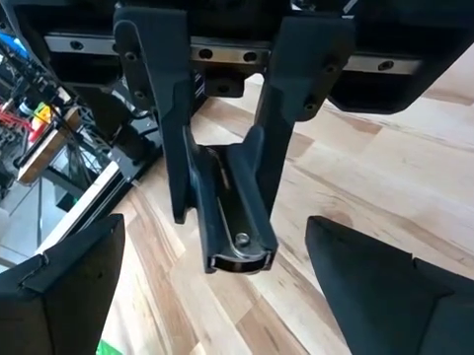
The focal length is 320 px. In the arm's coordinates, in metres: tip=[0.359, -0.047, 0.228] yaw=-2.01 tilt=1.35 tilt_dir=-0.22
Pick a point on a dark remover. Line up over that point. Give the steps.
Dark remover: pixel (233, 223)
Spot straight below the gripper: (220, 236)
Offset right in the image ≈ 0.010 m
Offset up in the image ≈ -0.005 m, after correcting for the viewing angle (in raw pixels, the point is above the landing spot)
Image right, in the arm's axes = (cos(yaw), sin(yaw)) = (cos(-2.01), sin(-2.01)) = (-0.425, -0.905)
Image up, in the arm's axes = (-sin(yaw), cos(yaw)) = (0.905, -0.425)
Move = offset right × image right + offset up × image up = 0.010 × (-0.425, -0.905) + (-0.005) × (0.905, -0.425) = (-0.009, -0.007) m
New position = tip + move = (0.359, -0.047) + (-0.009, -0.007) = (0.350, -0.054) m
Length of the move = √((-0.009)² + (-0.007)²) = 0.011 m
Already lined up (within 0.02 m)? 0.011 < 0.02, so yes
